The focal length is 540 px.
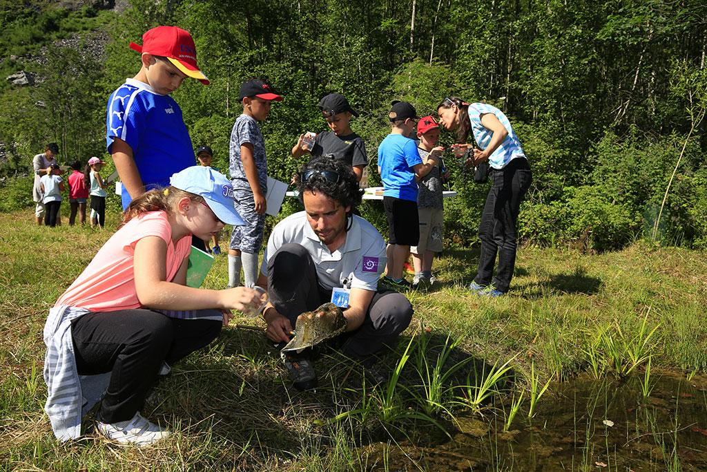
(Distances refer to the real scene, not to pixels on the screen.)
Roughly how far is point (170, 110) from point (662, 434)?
10.00 ft

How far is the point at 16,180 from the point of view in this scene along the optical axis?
20.8 m

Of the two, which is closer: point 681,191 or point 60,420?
point 60,420

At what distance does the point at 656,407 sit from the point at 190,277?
2606 millimetres

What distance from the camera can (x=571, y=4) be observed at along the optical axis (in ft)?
37.8

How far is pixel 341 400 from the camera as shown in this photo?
2869 mm

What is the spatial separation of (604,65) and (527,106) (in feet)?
8.87

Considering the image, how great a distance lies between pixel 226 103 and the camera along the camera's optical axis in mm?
15883

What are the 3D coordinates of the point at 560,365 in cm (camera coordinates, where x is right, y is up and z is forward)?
(130, -82, 342)

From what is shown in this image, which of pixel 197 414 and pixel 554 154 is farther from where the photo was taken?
pixel 554 154

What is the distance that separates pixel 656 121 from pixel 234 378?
11.9m

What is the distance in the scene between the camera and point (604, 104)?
45.0 feet

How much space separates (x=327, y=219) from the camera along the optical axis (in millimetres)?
2625

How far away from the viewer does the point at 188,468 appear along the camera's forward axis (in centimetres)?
208

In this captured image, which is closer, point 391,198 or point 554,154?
point 391,198

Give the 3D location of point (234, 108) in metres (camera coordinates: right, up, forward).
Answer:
(-3.56, 3.81, 16.23)

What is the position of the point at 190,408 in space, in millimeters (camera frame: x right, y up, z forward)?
(-778, -819, 2590)

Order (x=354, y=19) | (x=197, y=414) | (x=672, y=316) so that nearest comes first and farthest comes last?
1. (x=197, y=414)
2. (x=672, y=316)
3. (x=354, y=19)

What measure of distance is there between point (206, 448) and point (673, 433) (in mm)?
2242

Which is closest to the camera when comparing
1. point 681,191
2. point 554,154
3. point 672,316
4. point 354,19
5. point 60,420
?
point 60,420

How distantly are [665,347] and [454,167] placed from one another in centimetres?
706

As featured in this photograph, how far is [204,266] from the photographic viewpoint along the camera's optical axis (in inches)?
98.7

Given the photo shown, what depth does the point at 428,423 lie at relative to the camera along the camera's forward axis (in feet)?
9.37
